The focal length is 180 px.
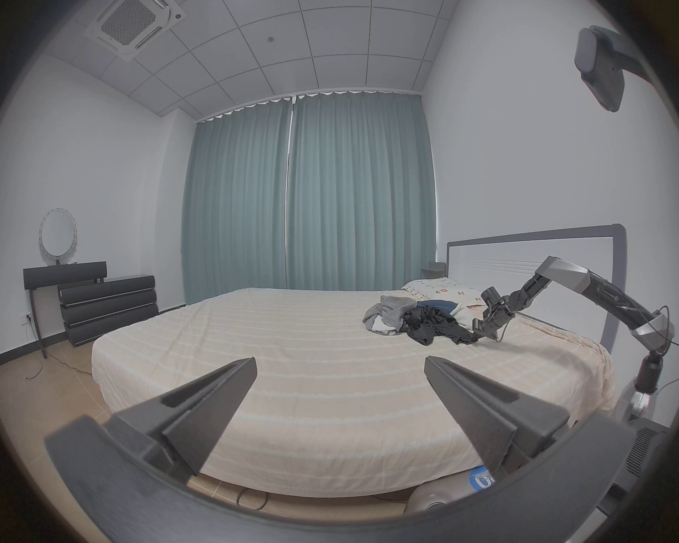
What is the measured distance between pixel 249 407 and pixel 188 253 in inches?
104.53

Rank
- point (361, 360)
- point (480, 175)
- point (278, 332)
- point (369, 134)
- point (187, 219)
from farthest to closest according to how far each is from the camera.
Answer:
point (187, 219)
point (369, 134)
point (480, 175)
point (278, 332)
point (361, 360)

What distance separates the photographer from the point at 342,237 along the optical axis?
1.963 metres

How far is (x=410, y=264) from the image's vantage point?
1.963 m

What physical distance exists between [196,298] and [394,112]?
356.8 centimetres

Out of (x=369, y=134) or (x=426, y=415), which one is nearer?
(x=426, y=415)

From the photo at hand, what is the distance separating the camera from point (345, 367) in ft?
1.623

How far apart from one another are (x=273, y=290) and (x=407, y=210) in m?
1.629

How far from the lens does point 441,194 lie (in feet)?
5.610

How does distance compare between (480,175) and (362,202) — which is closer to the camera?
(480,175)

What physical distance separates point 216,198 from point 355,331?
240.1 centimetres

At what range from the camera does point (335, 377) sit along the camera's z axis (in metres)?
0.448

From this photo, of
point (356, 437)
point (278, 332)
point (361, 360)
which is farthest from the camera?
point (278, 332)

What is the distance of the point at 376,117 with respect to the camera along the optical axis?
70.94 inches

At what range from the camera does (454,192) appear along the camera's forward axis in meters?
1.439

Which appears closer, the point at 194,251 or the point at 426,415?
the point at 426,415

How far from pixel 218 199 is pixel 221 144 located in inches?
32.98

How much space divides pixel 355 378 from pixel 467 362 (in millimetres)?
352

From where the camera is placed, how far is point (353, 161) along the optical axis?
6.153 ft

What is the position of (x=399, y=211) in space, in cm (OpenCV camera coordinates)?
(66.4, -65.2, 190.6)

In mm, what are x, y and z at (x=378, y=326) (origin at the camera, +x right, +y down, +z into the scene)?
(164, 227, 734)

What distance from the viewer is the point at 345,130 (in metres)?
1.844

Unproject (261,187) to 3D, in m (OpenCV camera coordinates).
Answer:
(-0.921, -0.990, 1.966)
